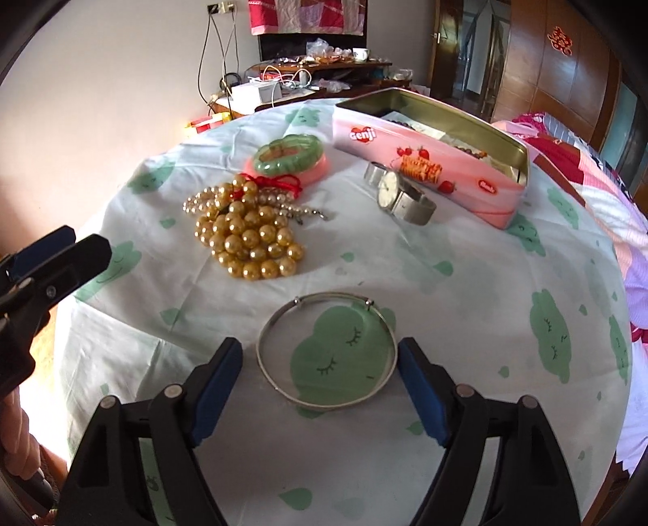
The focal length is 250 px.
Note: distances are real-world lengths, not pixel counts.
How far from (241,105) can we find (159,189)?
1064 millimetres

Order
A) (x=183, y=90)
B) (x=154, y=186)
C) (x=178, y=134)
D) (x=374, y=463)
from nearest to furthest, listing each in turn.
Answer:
1. (x=374, y=463)
2. (x=154, y=186)
3. (x=183, y=90)
4. (x=178, y=134)

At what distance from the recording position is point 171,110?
953 mm

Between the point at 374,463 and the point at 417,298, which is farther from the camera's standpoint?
the point at 417,298

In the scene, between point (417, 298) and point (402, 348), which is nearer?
point (402, 348)

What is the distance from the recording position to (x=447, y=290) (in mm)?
134

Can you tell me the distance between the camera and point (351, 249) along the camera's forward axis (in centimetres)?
15.3

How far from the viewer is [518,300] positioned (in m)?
0.126

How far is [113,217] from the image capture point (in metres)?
0.159

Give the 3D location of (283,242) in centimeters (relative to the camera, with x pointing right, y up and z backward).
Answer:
(-1.9, 1.9, -14.3)

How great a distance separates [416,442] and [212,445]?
0.093 meters

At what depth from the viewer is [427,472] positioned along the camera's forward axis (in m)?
0.077

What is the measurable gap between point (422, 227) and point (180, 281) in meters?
0.167

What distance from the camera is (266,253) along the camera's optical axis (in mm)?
143

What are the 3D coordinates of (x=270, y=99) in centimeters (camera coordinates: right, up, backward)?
(-20.2, 78.2, -88.4)

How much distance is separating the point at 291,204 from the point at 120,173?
1446 millimetres

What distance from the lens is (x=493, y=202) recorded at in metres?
0.156

